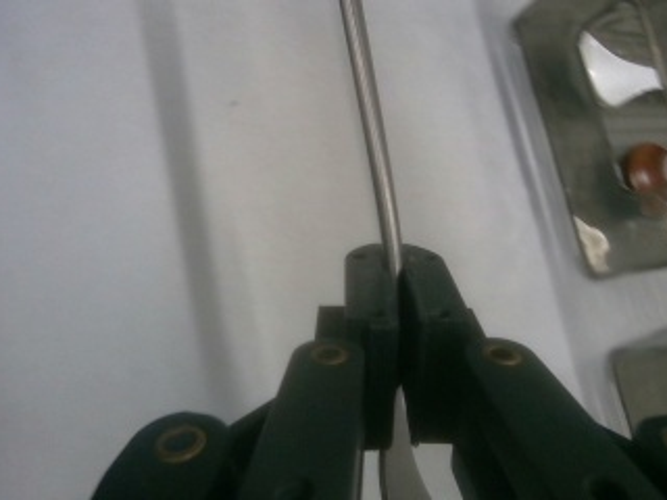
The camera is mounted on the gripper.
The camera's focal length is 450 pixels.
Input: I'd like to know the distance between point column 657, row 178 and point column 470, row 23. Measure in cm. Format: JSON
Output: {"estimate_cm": 12.6}
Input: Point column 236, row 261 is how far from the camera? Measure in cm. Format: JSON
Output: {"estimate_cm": 15.8}
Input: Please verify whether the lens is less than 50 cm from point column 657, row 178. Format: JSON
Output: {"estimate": true}
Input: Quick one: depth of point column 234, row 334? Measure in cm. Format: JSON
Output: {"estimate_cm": 15.3}
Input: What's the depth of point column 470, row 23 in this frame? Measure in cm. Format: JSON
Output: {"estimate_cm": 23.2}
